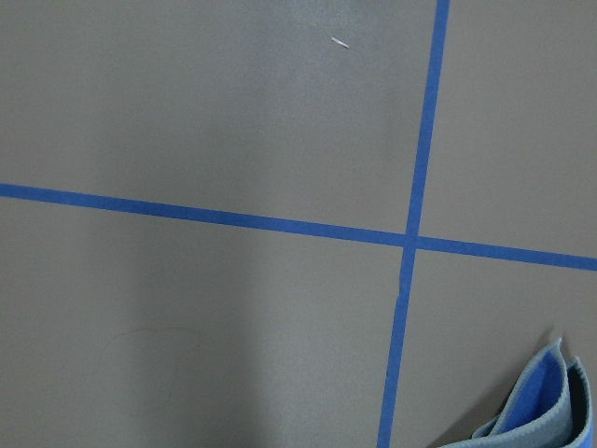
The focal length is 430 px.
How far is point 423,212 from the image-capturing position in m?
0.338

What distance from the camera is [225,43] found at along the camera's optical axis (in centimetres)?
33.2

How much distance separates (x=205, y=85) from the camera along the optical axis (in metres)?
0.332

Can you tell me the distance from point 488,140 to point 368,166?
0.096 meters

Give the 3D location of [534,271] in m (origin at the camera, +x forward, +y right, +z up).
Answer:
(0.342, 0.186, -0.038)

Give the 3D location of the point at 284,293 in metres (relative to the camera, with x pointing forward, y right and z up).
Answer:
(0.338, -0.012, -0.055)

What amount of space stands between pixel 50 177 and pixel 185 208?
10.5 cm

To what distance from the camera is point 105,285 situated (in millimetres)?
334

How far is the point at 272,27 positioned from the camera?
333mm

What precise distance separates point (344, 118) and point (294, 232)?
0.320 ft

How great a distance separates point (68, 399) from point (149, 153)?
0.201 meters

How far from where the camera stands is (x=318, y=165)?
13.21 inches

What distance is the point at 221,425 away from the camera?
0.339 metres

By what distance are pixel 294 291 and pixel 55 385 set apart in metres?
0.199

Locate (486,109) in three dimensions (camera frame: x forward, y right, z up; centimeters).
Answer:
(33.7, 14.6, 8.8)

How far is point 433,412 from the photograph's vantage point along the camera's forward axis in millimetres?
342

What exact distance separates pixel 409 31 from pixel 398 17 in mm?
14

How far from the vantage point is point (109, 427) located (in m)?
0.337
